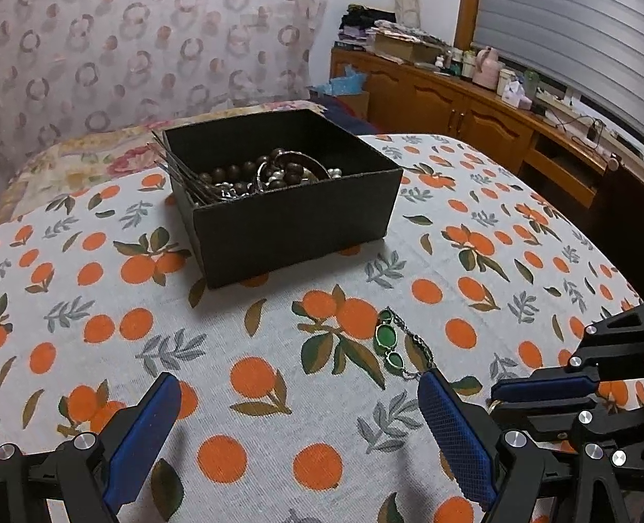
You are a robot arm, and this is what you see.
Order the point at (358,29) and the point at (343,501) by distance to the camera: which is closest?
The point at (343,501) is in front.
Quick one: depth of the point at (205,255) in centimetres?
About 15.3cm from the camera.
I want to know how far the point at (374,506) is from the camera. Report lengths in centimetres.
About 10.0cm.
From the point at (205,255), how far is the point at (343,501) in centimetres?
Around 13.2cm.
